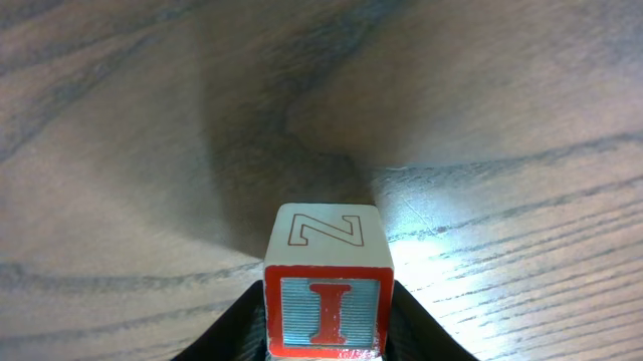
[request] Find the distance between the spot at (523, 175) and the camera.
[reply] 9.6 cm
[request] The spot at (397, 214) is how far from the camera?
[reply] 10.0 cm
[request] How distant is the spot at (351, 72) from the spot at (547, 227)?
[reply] 7.9 cm
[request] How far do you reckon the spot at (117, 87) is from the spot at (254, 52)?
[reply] 3.8 cm
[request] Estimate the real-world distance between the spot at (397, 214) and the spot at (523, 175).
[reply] 3.9 cm
